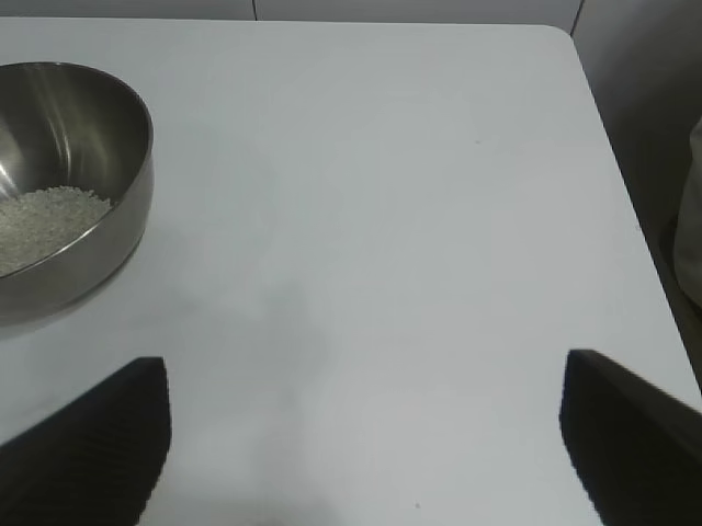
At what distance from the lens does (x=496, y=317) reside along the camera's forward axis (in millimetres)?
394

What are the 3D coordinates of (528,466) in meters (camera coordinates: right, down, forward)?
(0.100, 0.124, 0.327)

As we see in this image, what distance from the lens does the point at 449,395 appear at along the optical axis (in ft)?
1.17

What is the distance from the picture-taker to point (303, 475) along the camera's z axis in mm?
321

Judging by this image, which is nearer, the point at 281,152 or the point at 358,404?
the point at 358,404

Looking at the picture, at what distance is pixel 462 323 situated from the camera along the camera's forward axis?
15.38 inches

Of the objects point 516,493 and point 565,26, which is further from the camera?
point 565,26

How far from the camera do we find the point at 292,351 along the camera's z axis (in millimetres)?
374

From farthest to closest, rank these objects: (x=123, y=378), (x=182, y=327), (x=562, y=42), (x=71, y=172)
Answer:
(x=562, y=42) > (x=71, y=172) > (x=182, y=327) > (x=123, y=378)

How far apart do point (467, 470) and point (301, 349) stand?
0.13 metres

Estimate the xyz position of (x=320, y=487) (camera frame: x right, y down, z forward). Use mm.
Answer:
(-19, 133, 317)

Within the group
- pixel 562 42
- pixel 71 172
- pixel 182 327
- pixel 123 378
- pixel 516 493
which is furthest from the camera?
pixel 562 42

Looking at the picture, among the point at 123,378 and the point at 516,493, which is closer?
the point at 123,378

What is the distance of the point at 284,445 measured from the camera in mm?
332

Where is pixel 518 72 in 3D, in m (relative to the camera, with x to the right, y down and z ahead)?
(0.174, -0.189, 0.601)

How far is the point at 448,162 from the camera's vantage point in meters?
0.50

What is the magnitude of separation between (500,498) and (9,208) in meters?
0.41

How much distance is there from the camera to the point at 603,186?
485 millimetres

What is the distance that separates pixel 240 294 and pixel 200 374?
6.6cm

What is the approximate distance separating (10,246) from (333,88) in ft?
1.06

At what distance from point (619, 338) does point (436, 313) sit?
12.4 cm

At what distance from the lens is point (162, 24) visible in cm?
65.4

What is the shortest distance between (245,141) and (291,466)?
303mm
